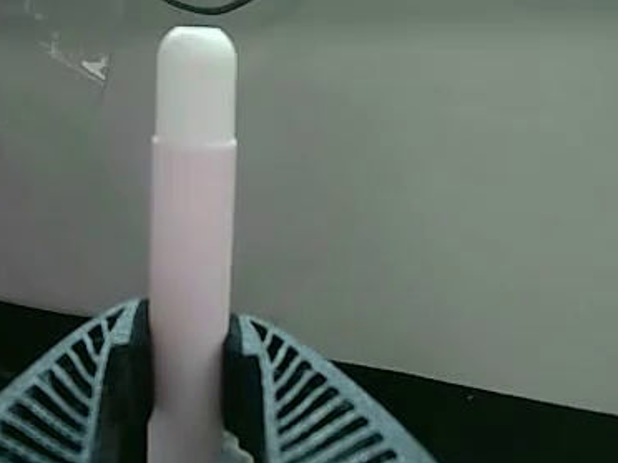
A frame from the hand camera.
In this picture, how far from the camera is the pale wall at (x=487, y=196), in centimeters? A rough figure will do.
33 centimeters
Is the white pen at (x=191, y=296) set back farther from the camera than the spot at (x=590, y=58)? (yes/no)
No
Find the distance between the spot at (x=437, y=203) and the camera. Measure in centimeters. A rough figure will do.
35 centimeters
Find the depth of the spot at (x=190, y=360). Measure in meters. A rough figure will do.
0.13 meters
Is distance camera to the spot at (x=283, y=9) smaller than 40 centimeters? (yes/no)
Yes
